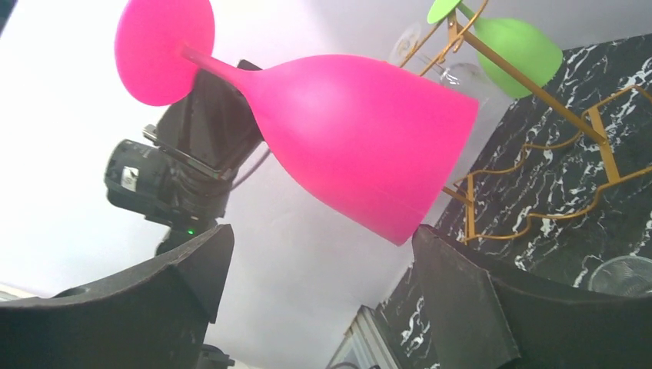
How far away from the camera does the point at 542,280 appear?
3.17 inches

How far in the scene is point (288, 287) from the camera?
828 mm

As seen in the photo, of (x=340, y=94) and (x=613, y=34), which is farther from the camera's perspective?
(x=613, y=34)

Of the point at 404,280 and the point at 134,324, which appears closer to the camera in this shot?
the point at 134,324

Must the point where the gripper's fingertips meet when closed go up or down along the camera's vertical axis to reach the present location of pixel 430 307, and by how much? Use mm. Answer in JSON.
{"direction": "down", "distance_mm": 25}

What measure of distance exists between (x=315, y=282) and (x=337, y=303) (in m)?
0.087

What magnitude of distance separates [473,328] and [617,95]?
0.643m

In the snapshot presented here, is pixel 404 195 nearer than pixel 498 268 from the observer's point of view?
No

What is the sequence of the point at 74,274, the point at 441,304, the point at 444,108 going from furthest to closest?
the point at 74,274 > the point at 444,108 > the point at 441,304

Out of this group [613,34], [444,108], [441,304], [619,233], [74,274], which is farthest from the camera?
[74,274]

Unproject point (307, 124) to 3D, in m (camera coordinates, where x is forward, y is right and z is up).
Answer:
(0.146, -0.008, 0.028)

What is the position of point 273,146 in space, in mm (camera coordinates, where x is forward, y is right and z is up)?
(165, -26, 20)

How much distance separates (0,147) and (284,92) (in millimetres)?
781

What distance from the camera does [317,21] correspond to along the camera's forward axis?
2.286 ft

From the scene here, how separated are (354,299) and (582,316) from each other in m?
0.870

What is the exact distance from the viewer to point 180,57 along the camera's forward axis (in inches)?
7.91

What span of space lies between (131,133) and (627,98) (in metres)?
0.886

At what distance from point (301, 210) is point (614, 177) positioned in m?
0.566

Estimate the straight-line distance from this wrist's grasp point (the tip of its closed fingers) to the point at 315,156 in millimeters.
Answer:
33

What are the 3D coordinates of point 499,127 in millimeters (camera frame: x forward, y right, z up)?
(754, 393, 136)

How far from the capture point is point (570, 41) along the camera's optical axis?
659 mm

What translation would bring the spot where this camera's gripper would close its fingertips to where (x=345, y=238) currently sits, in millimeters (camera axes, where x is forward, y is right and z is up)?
(679, 49, -107)

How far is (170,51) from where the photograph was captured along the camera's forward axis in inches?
7.69

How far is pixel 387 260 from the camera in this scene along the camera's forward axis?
2.845 ft

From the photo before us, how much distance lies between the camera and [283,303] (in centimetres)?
83.6

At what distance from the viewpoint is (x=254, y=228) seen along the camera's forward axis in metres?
0.775

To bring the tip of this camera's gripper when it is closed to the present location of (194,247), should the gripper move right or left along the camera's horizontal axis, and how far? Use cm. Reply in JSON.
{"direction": "left", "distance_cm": 4.1}
